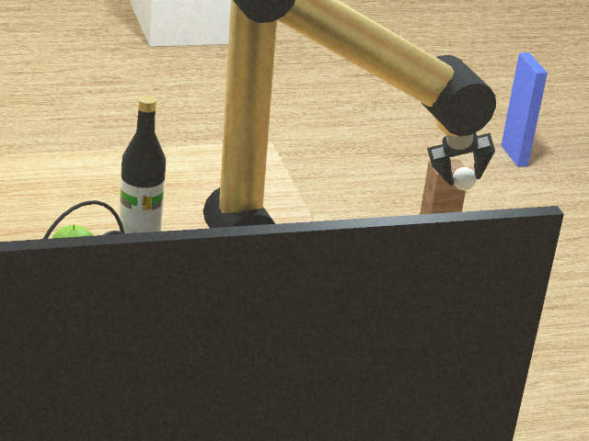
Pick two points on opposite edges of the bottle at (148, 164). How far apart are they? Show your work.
Actual span ≈ 7.4 cm
Edges: (121, 163), (164, 165)
Span in pixels = √((164 - 121)² + (165 - 163)²) = 43 px
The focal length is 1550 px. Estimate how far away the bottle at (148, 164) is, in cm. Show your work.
Depth = focal length × actual span / span in pixels = 1550 × 7.4 / 43 = 266.7 cm
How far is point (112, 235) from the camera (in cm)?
178.6
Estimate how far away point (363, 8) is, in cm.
563.1
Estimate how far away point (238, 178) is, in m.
2.576
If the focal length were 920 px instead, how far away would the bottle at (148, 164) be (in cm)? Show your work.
Depth = focal length × actual span / span in pixels = 920 × 7.4 / 43 = 158.3 cm
